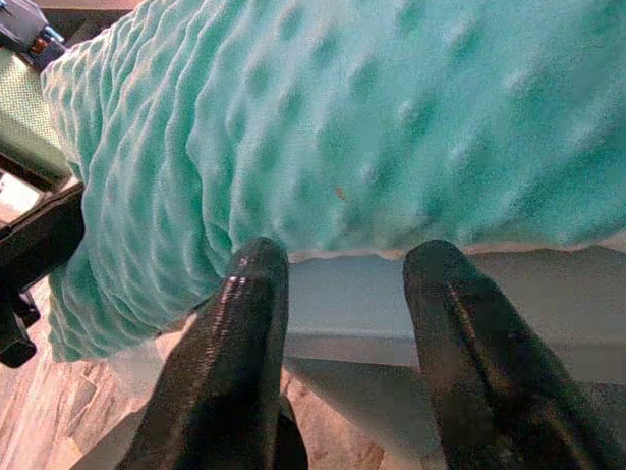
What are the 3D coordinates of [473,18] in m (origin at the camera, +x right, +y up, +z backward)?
(0.035, 0.048, -0.089)

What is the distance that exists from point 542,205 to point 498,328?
0.042 m

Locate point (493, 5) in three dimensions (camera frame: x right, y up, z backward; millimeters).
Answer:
(39, 49, -87)

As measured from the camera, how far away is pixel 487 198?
0.099 meters

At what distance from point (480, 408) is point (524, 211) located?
0.172 feet

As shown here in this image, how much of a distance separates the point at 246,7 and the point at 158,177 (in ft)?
0.228

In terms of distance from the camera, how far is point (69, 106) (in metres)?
0.222

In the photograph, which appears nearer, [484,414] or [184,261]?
[484,414]

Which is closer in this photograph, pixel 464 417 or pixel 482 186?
pixel 464 417

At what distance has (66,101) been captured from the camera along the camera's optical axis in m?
0.227

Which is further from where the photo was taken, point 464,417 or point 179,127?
point 179,127

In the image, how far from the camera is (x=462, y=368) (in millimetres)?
66

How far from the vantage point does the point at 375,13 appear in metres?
0.103

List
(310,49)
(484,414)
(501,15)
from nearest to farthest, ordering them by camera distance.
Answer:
(484,414), (501,15), (310,49)

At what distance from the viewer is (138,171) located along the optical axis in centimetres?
16.3

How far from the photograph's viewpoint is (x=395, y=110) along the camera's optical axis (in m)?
0.102

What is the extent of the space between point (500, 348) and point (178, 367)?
0.049m

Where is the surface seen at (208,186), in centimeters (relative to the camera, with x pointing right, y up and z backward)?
(-3.7, 1.7, -14.4)

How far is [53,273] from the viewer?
0.223 m

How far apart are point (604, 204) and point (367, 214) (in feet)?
0.181

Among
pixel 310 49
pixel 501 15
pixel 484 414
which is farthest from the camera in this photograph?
pixel 310 49

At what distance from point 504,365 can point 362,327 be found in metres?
0.094

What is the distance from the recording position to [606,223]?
9.0cm
